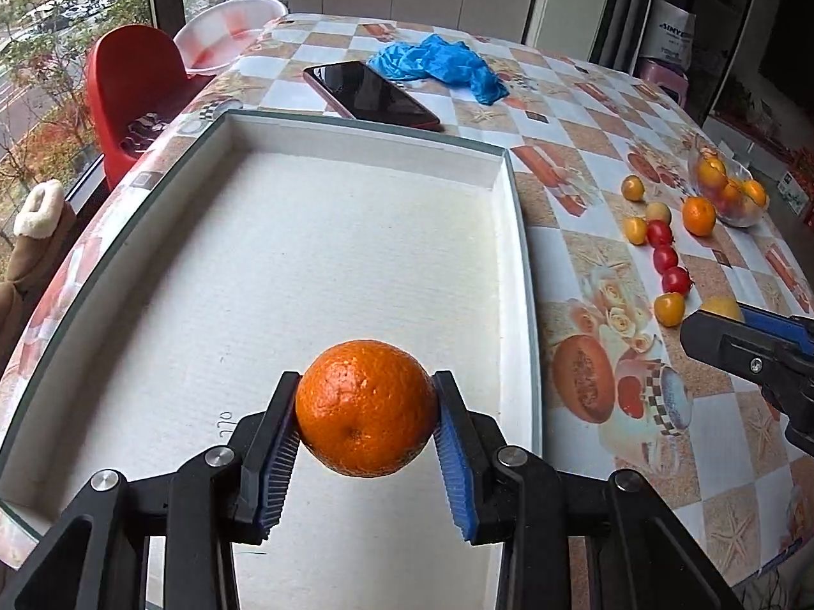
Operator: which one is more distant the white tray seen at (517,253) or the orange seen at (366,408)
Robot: The white tray.
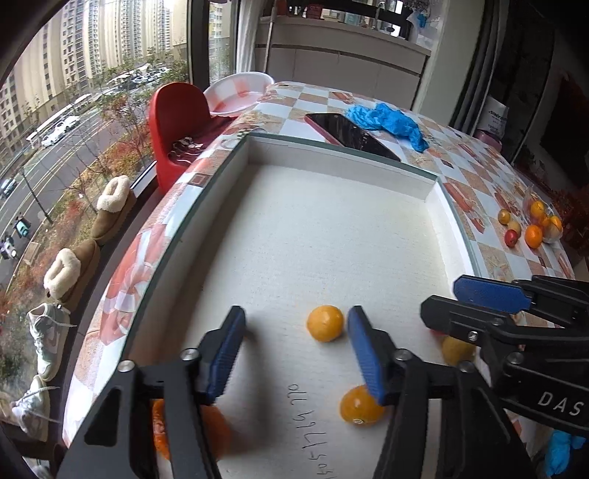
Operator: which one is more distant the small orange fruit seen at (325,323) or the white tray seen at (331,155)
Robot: The white tray.
